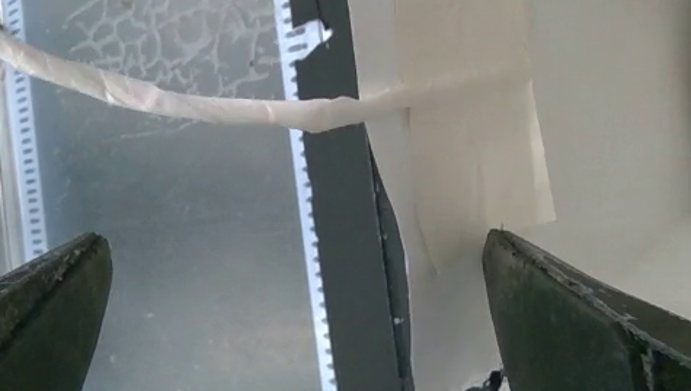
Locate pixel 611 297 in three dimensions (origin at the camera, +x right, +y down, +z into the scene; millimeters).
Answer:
(44, 17, 106)

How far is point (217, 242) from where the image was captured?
510mm

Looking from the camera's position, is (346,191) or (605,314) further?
(346,191)

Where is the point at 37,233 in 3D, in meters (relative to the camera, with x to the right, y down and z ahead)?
(-0.330, 0.041, 0.657)

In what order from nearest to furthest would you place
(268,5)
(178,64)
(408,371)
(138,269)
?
(408,371)
(268,5)
(178,64)
(138,269)

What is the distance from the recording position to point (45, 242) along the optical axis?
25.53 inches

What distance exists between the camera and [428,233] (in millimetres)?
145

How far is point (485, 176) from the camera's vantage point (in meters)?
0.154

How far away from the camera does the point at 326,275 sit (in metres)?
0.453

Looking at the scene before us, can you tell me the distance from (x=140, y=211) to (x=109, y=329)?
0.415 ft

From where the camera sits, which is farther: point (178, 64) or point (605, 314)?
point (178, 64)

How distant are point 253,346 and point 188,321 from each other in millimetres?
74

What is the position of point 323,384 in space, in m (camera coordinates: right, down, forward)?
(-0.017, 0.136, 0.463)

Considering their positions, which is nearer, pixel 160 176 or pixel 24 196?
pixel 160 176

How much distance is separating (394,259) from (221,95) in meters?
0.192

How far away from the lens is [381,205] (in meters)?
0.425

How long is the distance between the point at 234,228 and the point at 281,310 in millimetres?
74

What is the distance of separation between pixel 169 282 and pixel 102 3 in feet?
0.872

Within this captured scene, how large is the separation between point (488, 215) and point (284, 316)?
343 millimetres

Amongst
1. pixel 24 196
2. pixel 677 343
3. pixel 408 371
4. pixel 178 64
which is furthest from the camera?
pixel 24 196

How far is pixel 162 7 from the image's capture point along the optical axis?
522 millimetres

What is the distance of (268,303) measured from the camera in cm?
48.5

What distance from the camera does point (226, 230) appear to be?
0.503 metres
